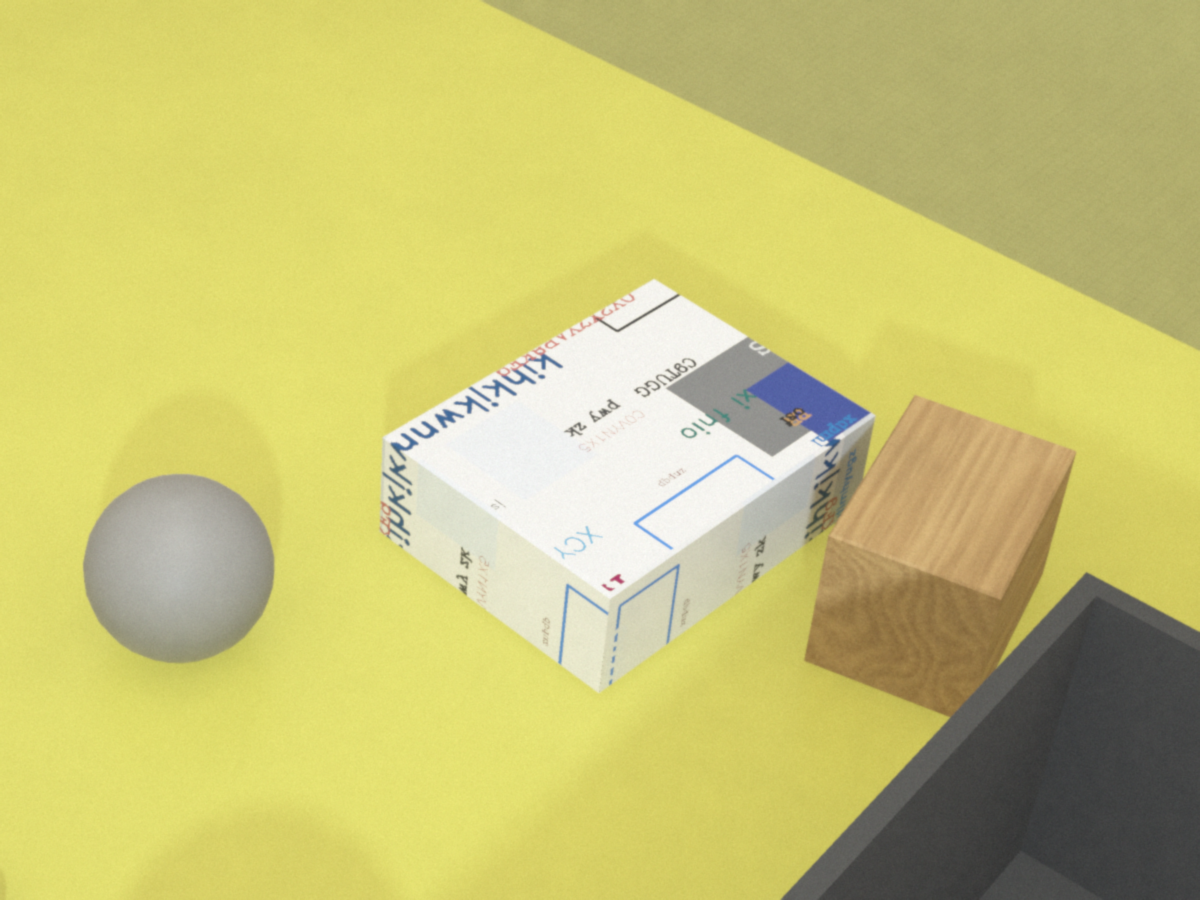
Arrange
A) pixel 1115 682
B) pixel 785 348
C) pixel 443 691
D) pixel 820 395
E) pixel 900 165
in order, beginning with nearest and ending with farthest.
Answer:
pixel 1115 682 < pixel 443 691 < pixel 820 395 < pixel 785 348 < pixel 900 165

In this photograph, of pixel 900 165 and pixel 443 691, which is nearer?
pixel 443 691

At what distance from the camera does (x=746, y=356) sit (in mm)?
567

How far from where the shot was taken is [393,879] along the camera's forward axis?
18.85 inches

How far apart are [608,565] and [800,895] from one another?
0.134 m

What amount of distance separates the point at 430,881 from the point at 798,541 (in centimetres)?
12.9

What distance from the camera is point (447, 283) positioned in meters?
0.629

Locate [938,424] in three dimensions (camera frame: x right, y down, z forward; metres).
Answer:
(0.075, -0.006, 0.540)

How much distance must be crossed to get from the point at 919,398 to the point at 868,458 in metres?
0.045

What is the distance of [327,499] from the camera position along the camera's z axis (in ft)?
1.844

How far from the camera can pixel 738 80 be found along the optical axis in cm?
206.9

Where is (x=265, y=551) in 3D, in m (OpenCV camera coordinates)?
(-0.070, 0.021, 0.507)

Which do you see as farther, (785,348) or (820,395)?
(785,348)

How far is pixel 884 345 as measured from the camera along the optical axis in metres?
0.624

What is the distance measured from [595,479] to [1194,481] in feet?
0.522

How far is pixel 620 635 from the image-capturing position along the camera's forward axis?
51.5 centimetres

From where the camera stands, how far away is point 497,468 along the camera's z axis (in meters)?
0.530
